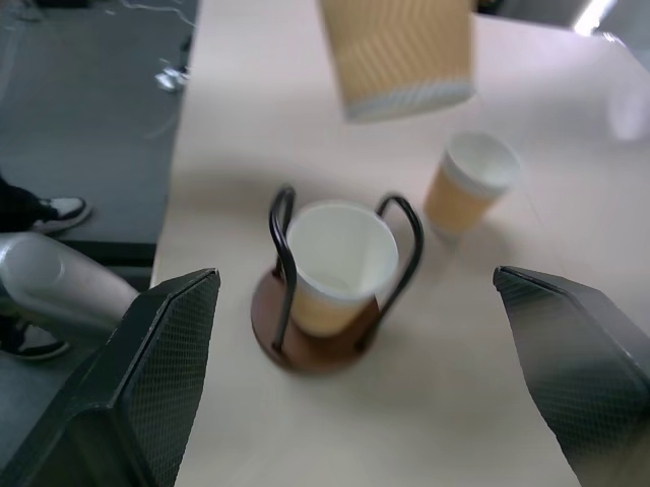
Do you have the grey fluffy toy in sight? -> no
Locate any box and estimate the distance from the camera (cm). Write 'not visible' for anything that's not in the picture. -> not visible
Q: distance between the surface at [553, 298] and the standing cup at [470, 187] (cm)? A rough figure will do. Write 'not visible' for anything that's not in the picture. -> Estimated: 29 centimeters.
Tell me if the surface at [448, 165] is nearer to the camera than 20 centimeters. -> no
